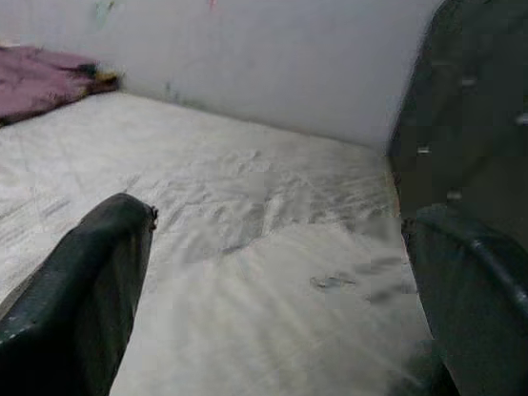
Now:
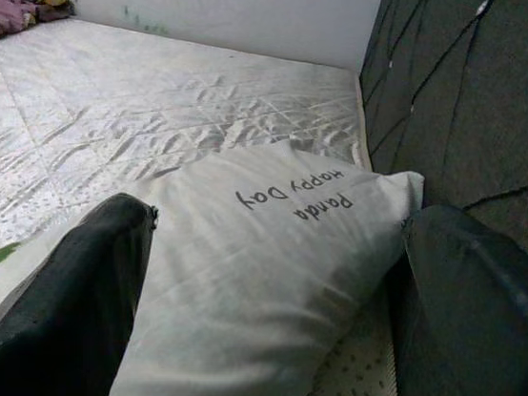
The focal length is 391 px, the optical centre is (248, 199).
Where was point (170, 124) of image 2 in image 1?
[214, 196]
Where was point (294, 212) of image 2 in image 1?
[367, 298]
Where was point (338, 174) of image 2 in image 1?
[397, 260]
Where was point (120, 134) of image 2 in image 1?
[170, 204]
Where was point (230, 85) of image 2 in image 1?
[266, 160]
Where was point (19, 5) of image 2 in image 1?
[74, 79]
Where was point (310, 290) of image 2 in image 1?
[391, 379]
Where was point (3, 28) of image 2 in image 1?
[60, 99]
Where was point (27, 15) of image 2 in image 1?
[81, 88]
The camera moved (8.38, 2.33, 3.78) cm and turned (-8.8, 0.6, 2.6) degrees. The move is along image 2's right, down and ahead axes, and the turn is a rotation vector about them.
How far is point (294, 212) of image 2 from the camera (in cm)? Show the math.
Match in image 1: (367, 298)
Lens distortion: small
With the camera's turn undone = (367, 298) rotated by (8.8, -0.6, -2.6) degrees = (362, 231)
Disparity in x = 362 − 294 = 68 px
Pixels from centre = 362 − 248 = 114 px
Depth = (focal length × move right − pixels from centre × move ahead) / disparity = (391 × 8.38 − 114 × 3.78) / 68 = (3276.58 − 430.92) / 68 = 2845.66 / 68 = 41.8 cm
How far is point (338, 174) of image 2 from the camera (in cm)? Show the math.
Match in image 1: (397, 260)
Lens distortion: small
With the camera's turn undone = (397, 260) rotated by (8.8, -0.6, -2.6) degrees = (392, 193)
Disparity in x = 392 − 338 = 54 px
Pixels from centre = 392 − 248 = 144 px
Depth = (focal length × move right − pixels from centre × move ahead) / disparity = (391 × 8.38 − 144 × 3.78) / 54 = (3276.58 − 544.32) / 54 = 2732.26 / 54 = 50.6 cm
